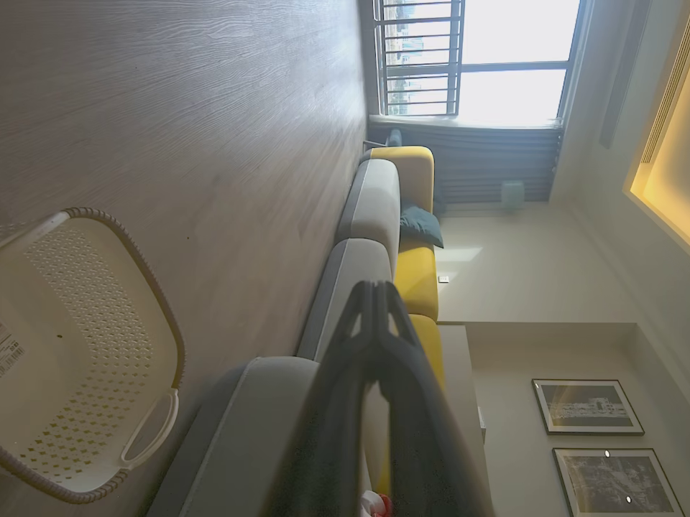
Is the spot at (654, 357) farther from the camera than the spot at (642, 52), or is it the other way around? The spot at (642, 52)
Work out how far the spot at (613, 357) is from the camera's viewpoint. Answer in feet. 7.5 feet
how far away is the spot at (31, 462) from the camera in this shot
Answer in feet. 1.4 feet
